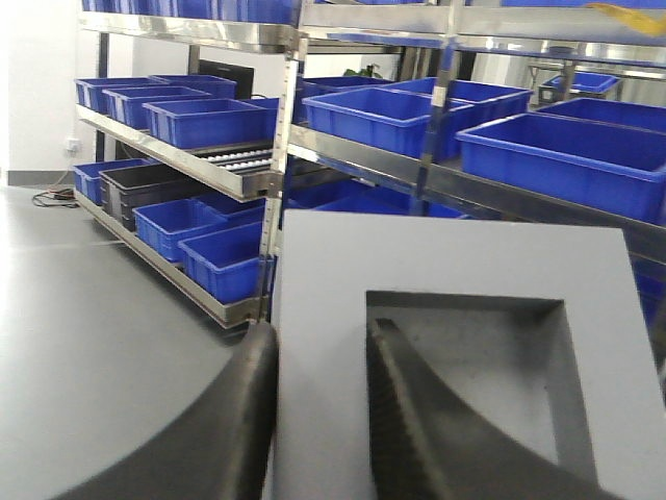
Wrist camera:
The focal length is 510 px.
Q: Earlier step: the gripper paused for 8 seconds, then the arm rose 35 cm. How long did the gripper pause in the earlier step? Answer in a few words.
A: 8 seconds
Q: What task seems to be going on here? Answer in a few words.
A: Possibly handling bins on storage racks
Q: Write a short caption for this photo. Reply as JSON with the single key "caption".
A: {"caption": "Blue bins on metal racks behind a pale gray, open-fronted object"}
Q: Check whether the distance from the camera to the block stand metal shelves at (284, 157) is below 10 ft. Write 1 for yes and 0 for no.
A: 1
Q: Report the depth value at the point at (211, 242). (Unit: feet)
A: 7.8
Q: Is the gap between the camera and the blue bin at (567, 167) smaller than 8.6 ft? Write 1 for yes and 0 for no.
A: 1
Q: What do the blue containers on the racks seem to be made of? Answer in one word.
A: Plastic
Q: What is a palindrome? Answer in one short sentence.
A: A palindrome is a word or phrase that reads the same backward as forward.
